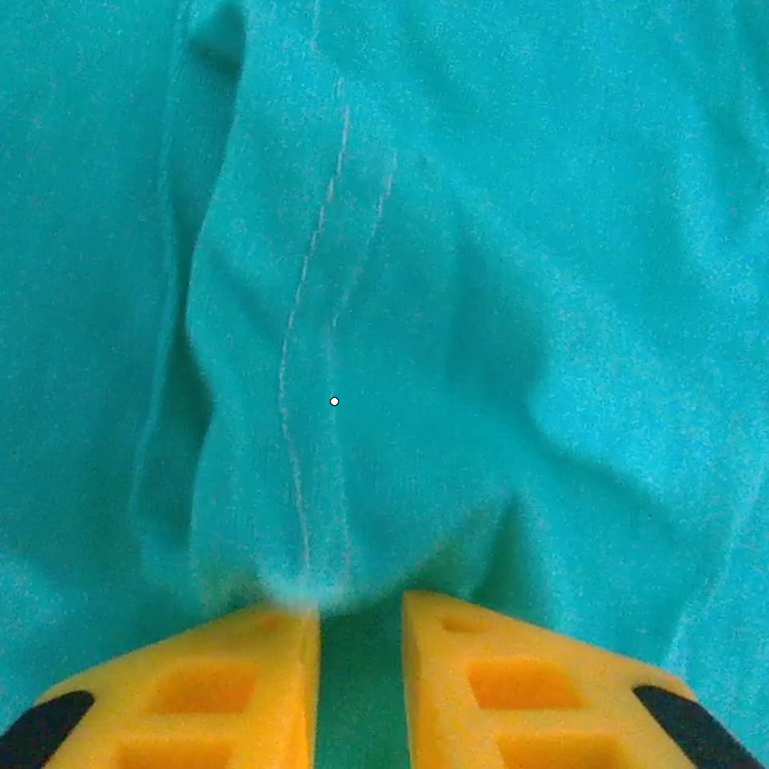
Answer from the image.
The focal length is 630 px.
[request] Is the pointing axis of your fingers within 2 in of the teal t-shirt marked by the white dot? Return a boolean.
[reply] True
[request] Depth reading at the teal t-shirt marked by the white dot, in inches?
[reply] About 4 in
